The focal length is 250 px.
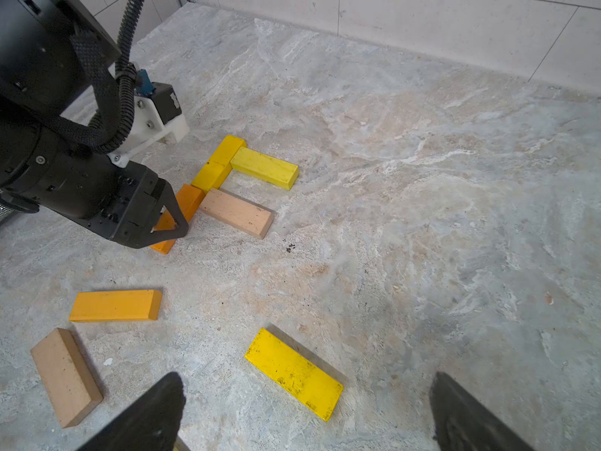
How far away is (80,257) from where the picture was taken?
32.5cm

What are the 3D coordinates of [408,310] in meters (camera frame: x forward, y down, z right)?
(0.251, 0.080, 0.109)

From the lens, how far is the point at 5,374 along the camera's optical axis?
10.56 inches

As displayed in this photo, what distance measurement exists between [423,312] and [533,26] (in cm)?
39.4

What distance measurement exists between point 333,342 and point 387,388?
6.0 centimetres

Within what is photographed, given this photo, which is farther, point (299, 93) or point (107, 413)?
point (299, 93)

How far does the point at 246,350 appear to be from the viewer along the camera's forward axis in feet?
0.824

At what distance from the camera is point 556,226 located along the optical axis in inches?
10.83

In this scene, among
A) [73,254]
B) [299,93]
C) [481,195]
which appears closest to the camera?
[481,195]

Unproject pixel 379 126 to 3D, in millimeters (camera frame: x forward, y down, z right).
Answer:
(372, -132, 115)

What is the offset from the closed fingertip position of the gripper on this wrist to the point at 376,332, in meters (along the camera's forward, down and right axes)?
(0.153, 0.044, 0.074)

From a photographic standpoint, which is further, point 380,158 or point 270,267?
point 380,158

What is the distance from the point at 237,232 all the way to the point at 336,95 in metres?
0.262

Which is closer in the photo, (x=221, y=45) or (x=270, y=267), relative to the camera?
(x=270, y=267)

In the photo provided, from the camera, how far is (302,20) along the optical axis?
0.515 metres

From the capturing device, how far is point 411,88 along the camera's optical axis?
15.73 inches

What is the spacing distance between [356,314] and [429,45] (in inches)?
16.60

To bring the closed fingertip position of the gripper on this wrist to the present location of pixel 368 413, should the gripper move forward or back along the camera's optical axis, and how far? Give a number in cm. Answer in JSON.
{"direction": "forward", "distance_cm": 12.3}

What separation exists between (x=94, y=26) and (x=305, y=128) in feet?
0.861

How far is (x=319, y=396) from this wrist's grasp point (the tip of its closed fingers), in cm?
14.9

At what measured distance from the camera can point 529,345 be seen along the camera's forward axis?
226 millimetres

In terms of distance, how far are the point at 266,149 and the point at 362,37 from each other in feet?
0.922

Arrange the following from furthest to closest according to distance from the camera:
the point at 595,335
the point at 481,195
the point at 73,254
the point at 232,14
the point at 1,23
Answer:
the point at 232,14, the point at 73,254, the point at 481,195, the point at 595,335, the point at 1,23

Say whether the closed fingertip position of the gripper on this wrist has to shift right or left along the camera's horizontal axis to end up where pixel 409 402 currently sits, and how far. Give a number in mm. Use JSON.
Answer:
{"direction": "right", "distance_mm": 96}

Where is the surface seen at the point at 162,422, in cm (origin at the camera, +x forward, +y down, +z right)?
(7.8, 5.9, -4.4)

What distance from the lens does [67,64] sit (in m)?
0.162

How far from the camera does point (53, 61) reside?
0.516 ft
